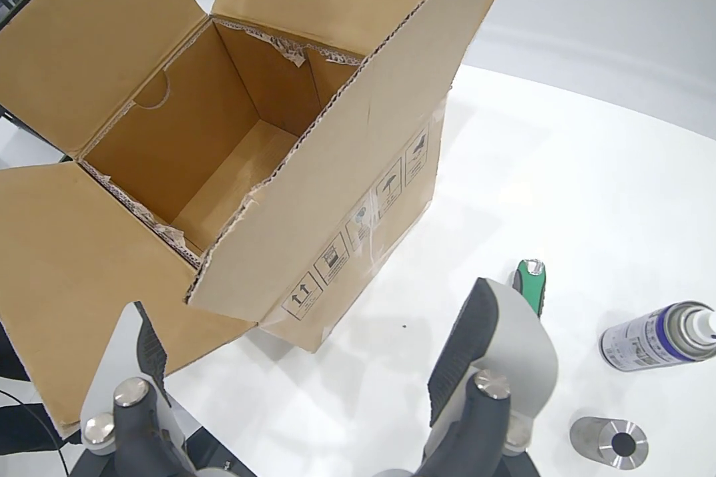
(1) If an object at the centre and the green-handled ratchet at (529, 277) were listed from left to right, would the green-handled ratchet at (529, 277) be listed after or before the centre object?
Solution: After.
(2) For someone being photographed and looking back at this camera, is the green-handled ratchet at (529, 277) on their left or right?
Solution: Left.
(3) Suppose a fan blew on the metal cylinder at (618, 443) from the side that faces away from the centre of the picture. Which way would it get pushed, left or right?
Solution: Left.
